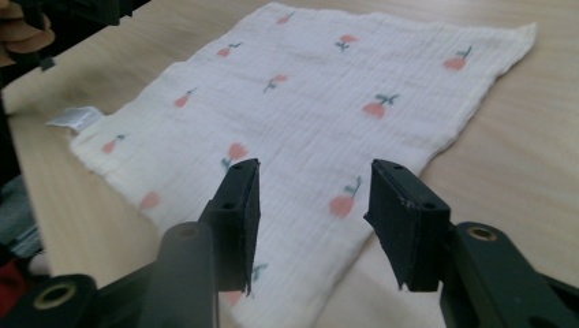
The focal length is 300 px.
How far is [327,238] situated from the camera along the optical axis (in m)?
0.164

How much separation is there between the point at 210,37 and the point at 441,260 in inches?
14.32

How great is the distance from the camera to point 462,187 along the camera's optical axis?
162 mm

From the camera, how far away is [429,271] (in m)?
0.070

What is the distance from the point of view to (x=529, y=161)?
6.36 inches

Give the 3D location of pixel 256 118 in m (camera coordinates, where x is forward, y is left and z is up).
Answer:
(0.243, 0.027, 0.037)

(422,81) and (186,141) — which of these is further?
(186,141)

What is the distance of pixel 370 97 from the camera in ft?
0.735

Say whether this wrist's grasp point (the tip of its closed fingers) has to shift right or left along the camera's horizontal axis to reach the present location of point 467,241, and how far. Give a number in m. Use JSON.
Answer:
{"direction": "right", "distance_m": 0.029}

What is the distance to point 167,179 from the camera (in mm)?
225

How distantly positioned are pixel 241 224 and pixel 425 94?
0.625ft

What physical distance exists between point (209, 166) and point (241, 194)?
0.155 meters

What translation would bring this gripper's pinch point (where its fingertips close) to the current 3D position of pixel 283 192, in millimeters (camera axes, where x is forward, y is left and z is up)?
(78, 12, -12)

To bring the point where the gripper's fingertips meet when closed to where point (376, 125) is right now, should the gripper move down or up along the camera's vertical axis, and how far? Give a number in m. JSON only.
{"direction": "up", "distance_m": 0.033}

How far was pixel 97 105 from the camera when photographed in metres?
0.328

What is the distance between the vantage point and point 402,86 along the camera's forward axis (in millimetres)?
223

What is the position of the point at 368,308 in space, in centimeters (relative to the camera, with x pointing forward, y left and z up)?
(13.8, -3.7, -6.7)

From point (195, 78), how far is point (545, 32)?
301 mm

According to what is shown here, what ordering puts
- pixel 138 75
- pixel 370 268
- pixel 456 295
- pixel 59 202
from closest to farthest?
pixel 456 295 → pixel 370 268 → pixel 59 202 → pixel 138 75

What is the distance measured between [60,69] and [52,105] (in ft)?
0.339

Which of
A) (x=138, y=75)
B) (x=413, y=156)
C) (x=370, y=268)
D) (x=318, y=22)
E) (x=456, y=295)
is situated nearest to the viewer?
(x=456, y=295)

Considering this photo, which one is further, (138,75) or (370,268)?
(138,75)

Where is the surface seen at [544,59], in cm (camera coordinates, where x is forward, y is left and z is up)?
(20.4, -17.7, 7.2)

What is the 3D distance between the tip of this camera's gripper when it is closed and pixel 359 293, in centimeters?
6.8

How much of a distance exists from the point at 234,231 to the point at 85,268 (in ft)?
0.595

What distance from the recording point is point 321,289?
148 millimetres

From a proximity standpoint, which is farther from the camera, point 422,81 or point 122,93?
point 122,93
